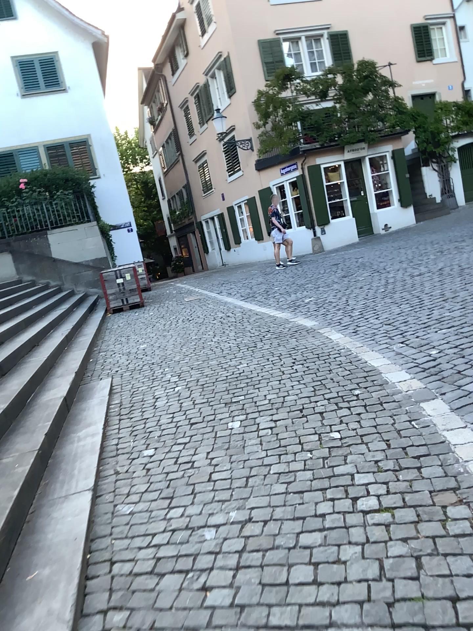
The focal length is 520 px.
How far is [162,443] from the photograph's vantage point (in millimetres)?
3396

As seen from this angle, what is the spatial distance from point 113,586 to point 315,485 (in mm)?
1000

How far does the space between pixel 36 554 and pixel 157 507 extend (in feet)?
1.89

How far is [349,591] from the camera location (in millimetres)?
1775

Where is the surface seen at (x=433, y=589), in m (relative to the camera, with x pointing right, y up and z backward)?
(0.65, -0.92, -1.71)

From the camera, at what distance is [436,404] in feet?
10.4

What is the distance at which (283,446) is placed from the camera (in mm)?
3016

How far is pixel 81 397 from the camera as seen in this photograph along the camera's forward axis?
4.69 meters

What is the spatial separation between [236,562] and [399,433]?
126 centimetres

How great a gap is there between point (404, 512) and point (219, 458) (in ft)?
3.83

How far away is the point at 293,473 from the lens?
105 inches

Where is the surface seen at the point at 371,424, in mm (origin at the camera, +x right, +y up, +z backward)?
(804, -678, -3076)

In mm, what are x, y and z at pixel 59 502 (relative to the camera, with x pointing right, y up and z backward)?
(-924, -1018, -2744)

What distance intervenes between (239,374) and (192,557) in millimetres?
2537

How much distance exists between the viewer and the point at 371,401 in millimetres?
3422

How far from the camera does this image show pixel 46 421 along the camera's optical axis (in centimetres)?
386

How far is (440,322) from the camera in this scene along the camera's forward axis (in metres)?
4.82
